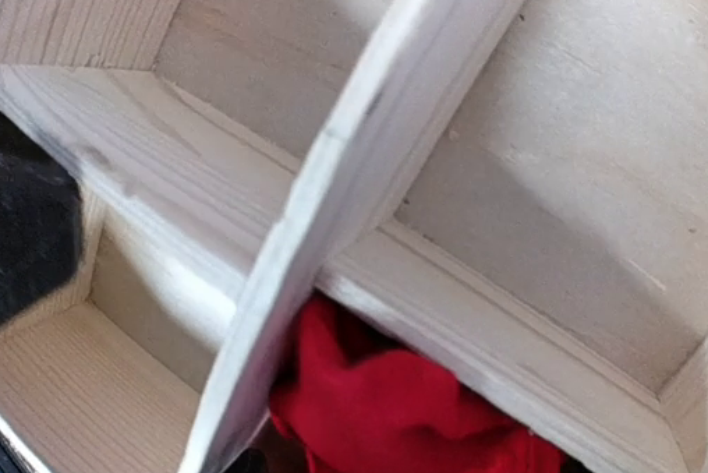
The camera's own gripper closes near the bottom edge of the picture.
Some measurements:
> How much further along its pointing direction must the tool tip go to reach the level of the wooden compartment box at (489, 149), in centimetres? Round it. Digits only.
4
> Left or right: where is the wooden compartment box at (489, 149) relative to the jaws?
right
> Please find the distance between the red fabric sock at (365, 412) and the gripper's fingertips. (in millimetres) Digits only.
25
